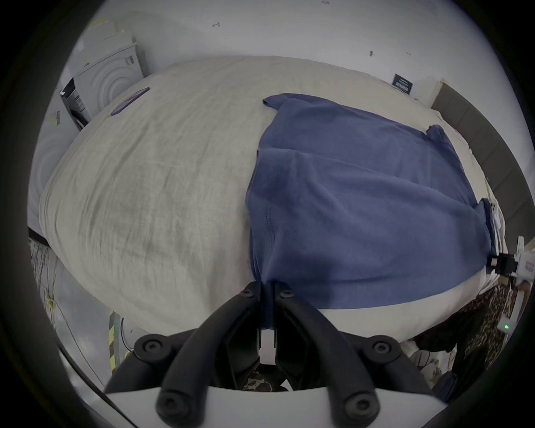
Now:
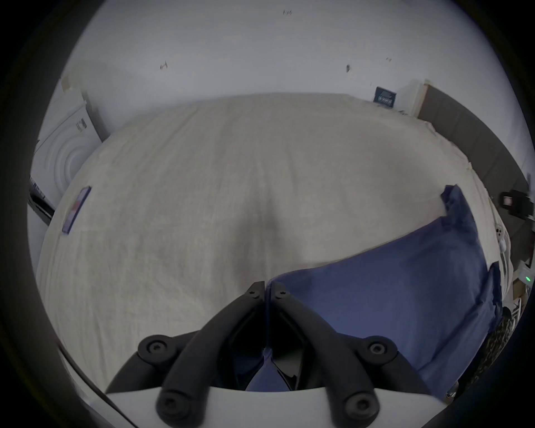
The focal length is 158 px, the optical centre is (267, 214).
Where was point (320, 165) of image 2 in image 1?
[333, 84]
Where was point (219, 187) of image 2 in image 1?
[272, 77]
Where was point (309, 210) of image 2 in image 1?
[324, 91]
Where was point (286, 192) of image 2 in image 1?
[312, 85]
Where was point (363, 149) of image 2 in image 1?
[366, 90]
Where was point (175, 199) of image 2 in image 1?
[242, 78]
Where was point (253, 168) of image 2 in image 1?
[293, 76]
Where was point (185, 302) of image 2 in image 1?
[247, 100]
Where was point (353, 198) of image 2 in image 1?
[352, 97]
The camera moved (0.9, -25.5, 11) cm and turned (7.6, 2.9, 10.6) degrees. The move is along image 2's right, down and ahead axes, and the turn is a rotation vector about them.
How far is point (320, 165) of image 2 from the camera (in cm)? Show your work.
Same point in image 1: (333, 84)
Lens distortion: too large to triangulate
Depth by eye ≈ 25.8 cm
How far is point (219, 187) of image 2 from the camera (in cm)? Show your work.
Same point in image 1: (272, 77)
Lens distortion: too large to triangulate
Depth by eye ≈ 22.9 cm
